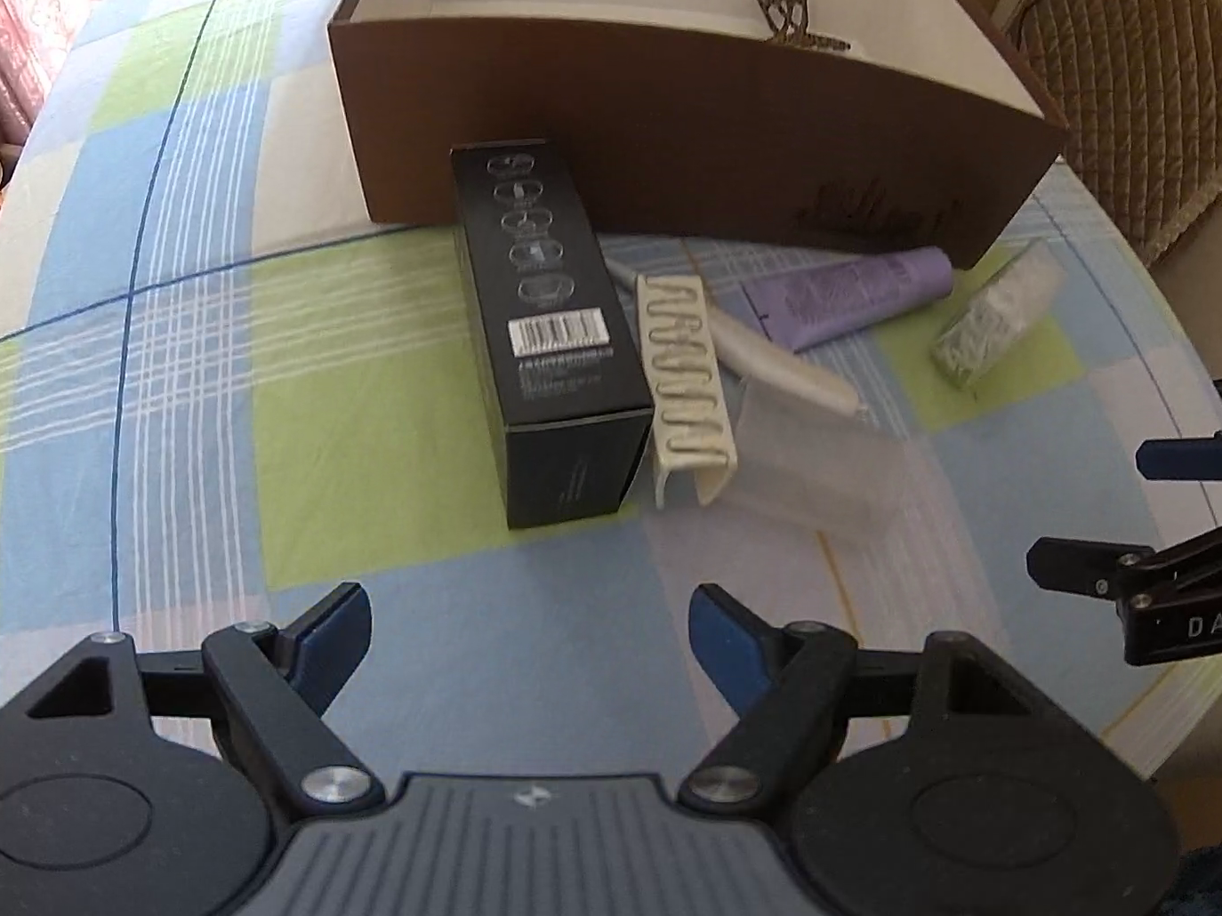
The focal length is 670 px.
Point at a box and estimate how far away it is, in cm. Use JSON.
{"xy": [562, 374], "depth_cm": 19.4}
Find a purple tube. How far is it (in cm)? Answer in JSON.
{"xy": [804, 306], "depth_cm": 28.8}
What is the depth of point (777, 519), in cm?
25.2
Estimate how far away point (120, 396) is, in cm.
27.1
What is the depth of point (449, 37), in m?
0.209
